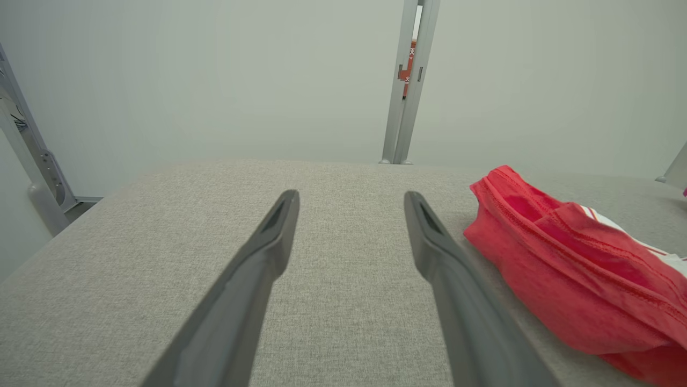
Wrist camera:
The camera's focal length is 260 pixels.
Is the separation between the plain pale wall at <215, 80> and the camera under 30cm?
No
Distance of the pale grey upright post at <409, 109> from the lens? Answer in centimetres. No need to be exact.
71cm or so.
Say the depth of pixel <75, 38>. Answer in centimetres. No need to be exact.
57cm or so.
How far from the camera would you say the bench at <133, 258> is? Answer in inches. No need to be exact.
It's 10in away.
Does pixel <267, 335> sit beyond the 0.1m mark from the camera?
Yes
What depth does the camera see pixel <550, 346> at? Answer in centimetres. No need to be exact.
Roughly 19cm.
